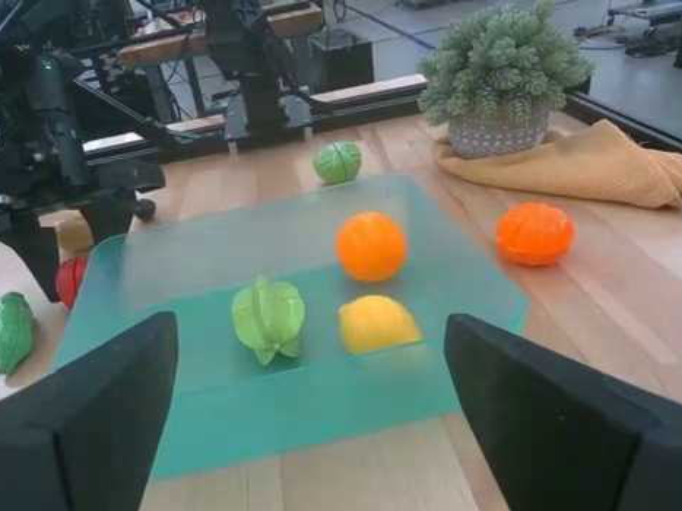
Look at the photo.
Fill the blank with right or left so the sentence is correct for the camera view: 'The gripper is not to the ___ of the yellow lemon.'
right
When listing objects in order starting from the image's left edge, does the yellow lemon come after or before the gripper?
after
If the camera had to face away from the tan cloth at pixel 587,165, which way would it rotate, left or right?
left
